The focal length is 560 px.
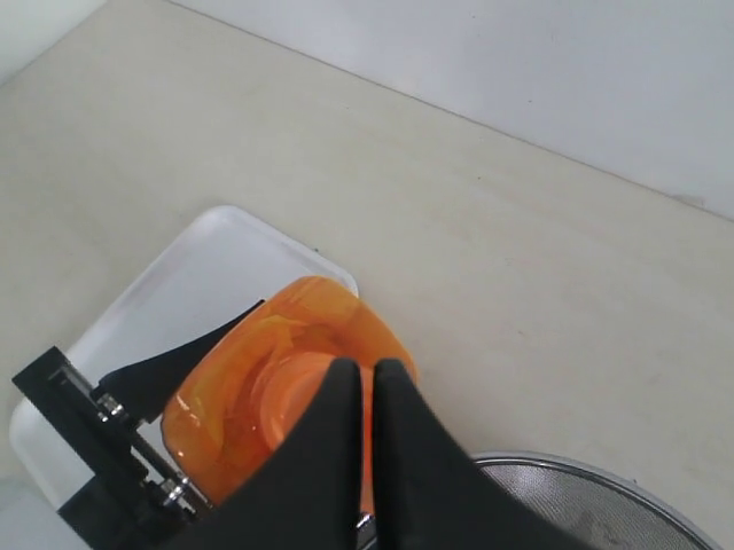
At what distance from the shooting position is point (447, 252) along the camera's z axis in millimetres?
436

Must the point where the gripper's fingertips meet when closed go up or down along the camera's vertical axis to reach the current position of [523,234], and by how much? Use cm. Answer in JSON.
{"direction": "up", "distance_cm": 4.5}

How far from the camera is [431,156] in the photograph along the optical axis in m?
0.49

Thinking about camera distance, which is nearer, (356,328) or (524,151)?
(356,328)

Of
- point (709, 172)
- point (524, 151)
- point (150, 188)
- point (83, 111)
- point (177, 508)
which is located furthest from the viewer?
point (83, 111)

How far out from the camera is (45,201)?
608 millimetres

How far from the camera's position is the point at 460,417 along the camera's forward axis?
0.36 metres

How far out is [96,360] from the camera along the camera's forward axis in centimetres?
47.1

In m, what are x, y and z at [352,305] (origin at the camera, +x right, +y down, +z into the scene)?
(-0.006, 0.024, 0.252)

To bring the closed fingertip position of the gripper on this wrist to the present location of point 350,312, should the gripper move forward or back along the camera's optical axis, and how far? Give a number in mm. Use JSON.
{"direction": "forward", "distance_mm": 130}

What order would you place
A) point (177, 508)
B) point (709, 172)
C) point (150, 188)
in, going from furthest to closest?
point (150, 188), point (709, 172), point (177, 508)

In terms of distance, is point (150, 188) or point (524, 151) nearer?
point (524, 151)

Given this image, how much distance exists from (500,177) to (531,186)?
0.03m

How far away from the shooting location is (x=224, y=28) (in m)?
0.70

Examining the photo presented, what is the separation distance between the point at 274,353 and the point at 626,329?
0.796ft

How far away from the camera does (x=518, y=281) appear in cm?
40.6

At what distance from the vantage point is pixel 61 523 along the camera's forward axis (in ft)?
1.33

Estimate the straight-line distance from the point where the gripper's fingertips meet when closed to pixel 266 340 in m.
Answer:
0.13

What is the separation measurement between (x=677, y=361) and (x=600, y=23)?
8.32 inches

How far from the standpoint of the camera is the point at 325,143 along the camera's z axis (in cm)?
53.9

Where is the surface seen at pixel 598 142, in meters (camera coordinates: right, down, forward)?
(0.178, -0.084, 0.437)

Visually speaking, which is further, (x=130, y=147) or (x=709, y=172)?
(x=130, y=147)

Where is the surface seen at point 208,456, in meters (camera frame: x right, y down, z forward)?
(-0.068, 0.088, 0.244)

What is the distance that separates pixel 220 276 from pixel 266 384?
0.27m

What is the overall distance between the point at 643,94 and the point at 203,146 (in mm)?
409

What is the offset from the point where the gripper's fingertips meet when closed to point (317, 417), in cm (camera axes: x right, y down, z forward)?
(-0.7, -0.5, -2.9)

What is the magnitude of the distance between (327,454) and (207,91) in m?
0.62
